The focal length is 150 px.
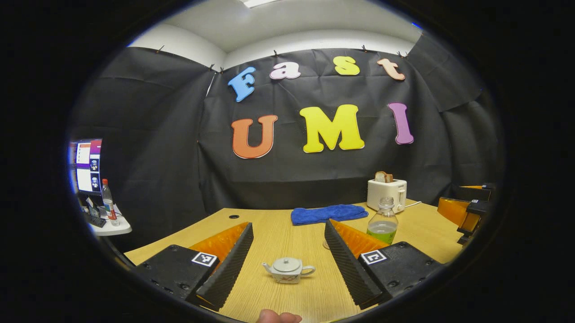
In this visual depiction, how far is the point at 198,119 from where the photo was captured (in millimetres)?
888

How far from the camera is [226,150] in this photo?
0.850 m

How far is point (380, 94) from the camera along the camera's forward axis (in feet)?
2.211

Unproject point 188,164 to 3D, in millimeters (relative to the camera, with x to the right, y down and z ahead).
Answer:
(-645, 7, 781)

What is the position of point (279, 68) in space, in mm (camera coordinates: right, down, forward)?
(-60, -837, 881)

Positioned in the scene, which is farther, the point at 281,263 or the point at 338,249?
the point at 281,263

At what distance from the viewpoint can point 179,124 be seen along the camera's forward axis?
2.376ft

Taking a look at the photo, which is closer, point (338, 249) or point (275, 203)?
point (338, 249)

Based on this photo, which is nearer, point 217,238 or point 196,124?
point 217,238

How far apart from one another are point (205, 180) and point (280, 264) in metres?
0.840

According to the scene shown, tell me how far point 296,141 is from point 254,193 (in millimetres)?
403

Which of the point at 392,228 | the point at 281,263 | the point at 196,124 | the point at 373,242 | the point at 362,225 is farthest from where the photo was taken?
the point at 196,124

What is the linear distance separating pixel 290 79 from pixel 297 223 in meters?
0.990

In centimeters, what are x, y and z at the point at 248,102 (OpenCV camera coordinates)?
(-27.5, -48.2, 89.8)

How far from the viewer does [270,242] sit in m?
0.389

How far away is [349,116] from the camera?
0.724 meters

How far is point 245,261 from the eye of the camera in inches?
10.71

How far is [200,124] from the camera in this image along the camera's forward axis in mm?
907

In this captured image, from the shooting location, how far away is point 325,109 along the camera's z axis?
763mm

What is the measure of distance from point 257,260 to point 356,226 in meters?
0.367

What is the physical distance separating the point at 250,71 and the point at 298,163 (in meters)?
0.962

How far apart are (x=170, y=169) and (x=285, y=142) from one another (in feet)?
2.359

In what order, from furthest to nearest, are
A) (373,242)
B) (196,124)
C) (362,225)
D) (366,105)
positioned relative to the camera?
1. (196,124)
2. (366,105)
3. (362,225)
4. (373,242)
